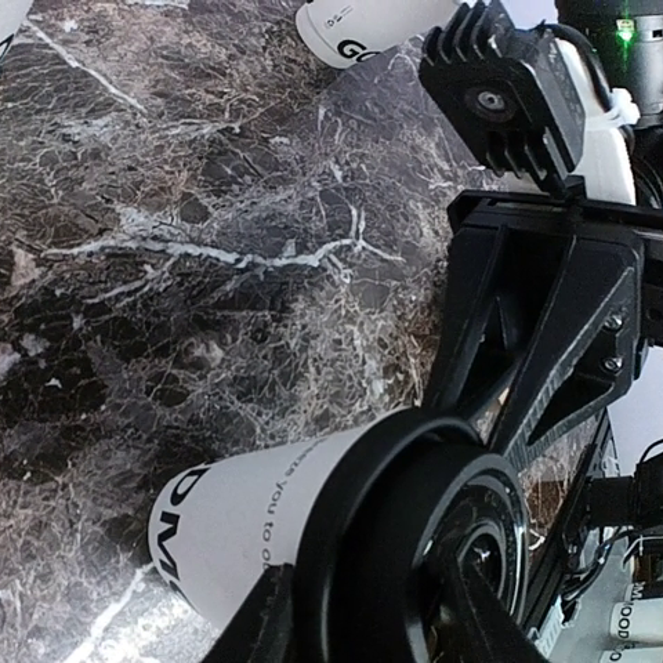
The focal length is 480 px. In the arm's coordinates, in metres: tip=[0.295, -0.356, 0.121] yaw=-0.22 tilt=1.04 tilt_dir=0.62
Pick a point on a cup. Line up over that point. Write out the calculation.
Cup: at (346, 33)
Spot straight below the gripper: (371, 584)
Gap right in the image ≈ 0.076 m, after correcting for the viewing angle (in raw pixels, the point is left of the landing spot)
Gap up in the image ≈ 0.299 m
Image right, in the arm's axes = (cos(yaw), sin(yaw)) = (cos(-0.22), sin(-0.22)) = (0.976, -0.218)
Image up, in the arm's axes = (-sin(yaw), cos(yaw)) = (0.218, 0.976)
Move = gap right × image right + gap up × image up = 0.076 × (0.976, -0.218) + 0.299 × (0.218, 0.976) = (0.139, 0.275) m
Goal = tip + move = (0.295, -0.356) + (0.139, 0.275) = (0.434, -0.081) m
Distance to move = √(0.139² + 0.275²) = 0.308 m
Lined up to begin with (within 0.02 m)? 0.308 ≥ 0.02, so no
